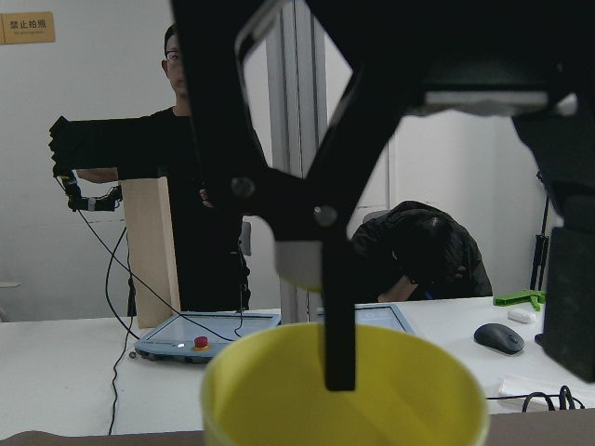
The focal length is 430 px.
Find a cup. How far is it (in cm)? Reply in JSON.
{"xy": [270, 404], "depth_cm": 13.4}
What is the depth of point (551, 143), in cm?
11.8
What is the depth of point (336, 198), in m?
0.116
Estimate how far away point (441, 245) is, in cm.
125.7
